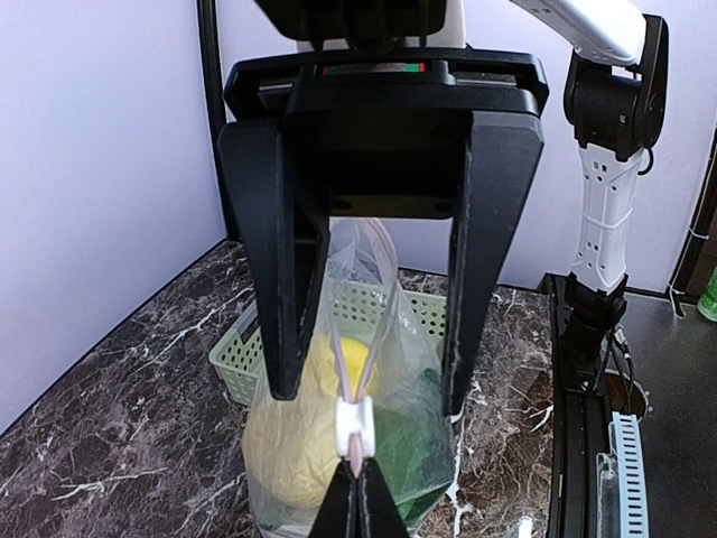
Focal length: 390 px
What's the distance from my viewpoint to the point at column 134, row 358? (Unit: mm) about 539 millimetres
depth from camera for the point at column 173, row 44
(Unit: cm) about 62.4 centimetres
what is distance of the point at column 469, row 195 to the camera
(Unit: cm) about 9.0 centimetres
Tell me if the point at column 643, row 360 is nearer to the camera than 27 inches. yes
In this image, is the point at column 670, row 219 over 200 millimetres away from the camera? yes
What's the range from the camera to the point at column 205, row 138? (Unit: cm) about 78.2 centimetres
